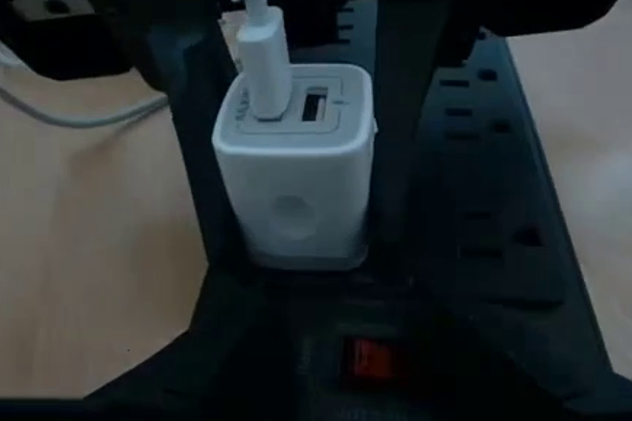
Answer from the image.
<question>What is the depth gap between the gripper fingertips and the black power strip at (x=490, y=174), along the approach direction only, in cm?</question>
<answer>roughly 2.9 cm</answer>
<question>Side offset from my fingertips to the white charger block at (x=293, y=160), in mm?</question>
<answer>left: 11 mm</answer>
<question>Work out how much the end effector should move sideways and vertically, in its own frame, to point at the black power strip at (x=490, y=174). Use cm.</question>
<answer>right: 4.2 cm, up: 2.2 cm</answer>
